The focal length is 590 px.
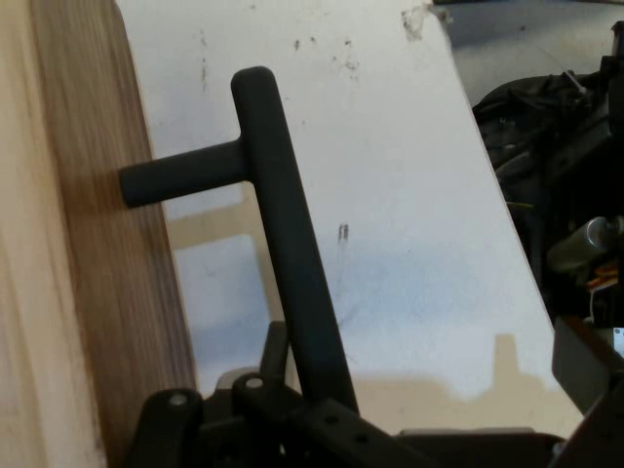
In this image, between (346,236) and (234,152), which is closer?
(234,152)

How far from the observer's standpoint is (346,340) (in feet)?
0.801

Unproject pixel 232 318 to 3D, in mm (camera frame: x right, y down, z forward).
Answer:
(-34, 36, 247)

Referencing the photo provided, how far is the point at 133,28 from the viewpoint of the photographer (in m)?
0.277

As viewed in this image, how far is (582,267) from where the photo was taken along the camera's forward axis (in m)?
0.604

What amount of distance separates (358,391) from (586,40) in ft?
2.652

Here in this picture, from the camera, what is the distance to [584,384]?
15.1 cm

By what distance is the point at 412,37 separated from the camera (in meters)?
0.271

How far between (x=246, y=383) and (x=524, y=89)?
65.2cm

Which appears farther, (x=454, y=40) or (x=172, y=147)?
(x=454, y=40)

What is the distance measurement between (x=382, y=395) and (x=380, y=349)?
0.018 m

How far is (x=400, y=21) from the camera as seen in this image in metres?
0.273

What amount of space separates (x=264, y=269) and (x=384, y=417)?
0.255 ft

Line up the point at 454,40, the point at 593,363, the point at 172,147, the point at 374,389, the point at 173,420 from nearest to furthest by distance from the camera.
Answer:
the point at 173,420
the point at 593,363
the point at 374,389
the point at 172,147
the point at 454,40

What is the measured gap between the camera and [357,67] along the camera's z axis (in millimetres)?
269

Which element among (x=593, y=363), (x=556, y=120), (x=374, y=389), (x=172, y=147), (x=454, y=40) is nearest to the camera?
(x=593, y=363)

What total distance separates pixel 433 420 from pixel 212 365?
92 mm

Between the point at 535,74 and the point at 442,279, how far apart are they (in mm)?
709

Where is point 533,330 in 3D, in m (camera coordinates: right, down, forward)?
(0.090, 0.040, 0.243)

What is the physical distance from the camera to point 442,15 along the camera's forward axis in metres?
0.273

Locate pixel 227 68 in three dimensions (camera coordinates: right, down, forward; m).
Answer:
(-0.039, -0.076, 0.271)

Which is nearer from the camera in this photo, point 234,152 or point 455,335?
point 234,152

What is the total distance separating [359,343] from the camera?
0.244 m
